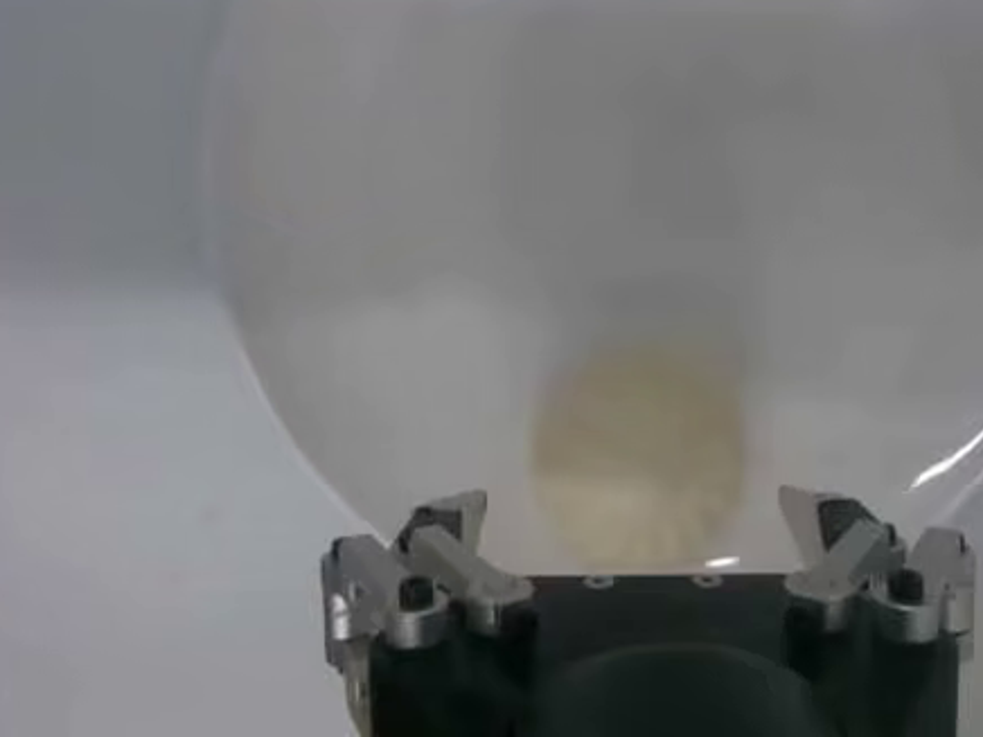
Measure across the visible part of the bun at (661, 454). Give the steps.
True size ~ 8.0 cm
Endpoints: (533, 454), (745, 454)
Apparent size = 745 - 533 = 212 px
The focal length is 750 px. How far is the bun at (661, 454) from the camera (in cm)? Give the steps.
Depth = focal length * true size / apparent size = 750 * 8.0 / 212 = 28.3 cm
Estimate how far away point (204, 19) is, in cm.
24.3
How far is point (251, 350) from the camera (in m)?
0.249
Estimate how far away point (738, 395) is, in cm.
28.2
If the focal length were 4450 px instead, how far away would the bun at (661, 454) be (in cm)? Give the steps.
Depth = focal length * true size / apparent size = 4450 * 8.0 / 212 = 167.9 cm
